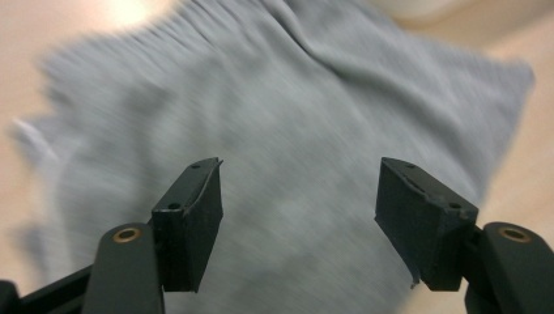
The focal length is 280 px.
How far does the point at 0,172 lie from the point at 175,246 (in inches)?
8.55

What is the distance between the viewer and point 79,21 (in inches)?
9.70

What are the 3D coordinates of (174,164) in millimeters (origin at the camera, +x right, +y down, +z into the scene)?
(-76, 5, 209)

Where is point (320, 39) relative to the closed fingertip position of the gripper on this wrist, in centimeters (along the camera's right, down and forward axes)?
(2.7, -10.6, 12.5)

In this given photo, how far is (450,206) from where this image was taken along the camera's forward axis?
0.237 ft

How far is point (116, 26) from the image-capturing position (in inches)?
9.74

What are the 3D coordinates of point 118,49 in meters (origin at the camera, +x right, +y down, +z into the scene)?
(-0.132, -0.090, 0.234)

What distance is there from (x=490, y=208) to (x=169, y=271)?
234mm

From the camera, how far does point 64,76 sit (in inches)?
8.84

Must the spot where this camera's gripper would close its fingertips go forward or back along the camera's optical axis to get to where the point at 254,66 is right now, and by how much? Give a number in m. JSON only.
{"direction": "forward", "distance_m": 0.119}

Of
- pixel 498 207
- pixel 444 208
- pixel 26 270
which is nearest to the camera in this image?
pixel 444 208

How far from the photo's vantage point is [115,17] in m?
0.251

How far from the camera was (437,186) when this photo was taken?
0.081 meters

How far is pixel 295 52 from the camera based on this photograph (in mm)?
237

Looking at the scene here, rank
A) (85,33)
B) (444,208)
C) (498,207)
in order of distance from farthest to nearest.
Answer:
(85,33)
(498,207)
(444,208)

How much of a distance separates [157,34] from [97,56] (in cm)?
5.1

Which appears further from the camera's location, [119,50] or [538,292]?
[119,50]

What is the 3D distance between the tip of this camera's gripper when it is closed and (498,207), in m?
0.186

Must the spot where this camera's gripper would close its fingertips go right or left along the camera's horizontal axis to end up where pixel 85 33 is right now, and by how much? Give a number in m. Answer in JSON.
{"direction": "left", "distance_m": 0.174}

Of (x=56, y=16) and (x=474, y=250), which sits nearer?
(x=474, y=250)

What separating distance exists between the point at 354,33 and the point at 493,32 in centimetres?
12.0

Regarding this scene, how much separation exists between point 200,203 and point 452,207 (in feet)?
0.214

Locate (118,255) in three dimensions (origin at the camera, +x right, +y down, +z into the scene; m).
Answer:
(-0.032, 0.020, 0.056)

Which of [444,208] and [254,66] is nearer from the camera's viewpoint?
[444,208]

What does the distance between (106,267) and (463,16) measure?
31.2 centimetres

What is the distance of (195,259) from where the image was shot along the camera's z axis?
0.071 m

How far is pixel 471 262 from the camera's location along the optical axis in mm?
68
